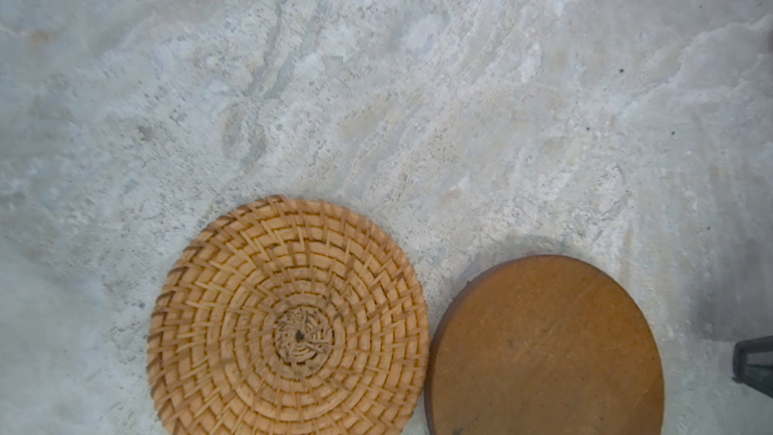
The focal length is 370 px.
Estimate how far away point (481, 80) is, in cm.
17.7
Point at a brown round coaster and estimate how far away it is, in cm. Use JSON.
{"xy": [544, 394], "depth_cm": 15.6}
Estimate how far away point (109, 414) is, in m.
0.135
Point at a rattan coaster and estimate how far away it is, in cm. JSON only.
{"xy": [288, 341], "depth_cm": 14.3}
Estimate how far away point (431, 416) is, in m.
0.148
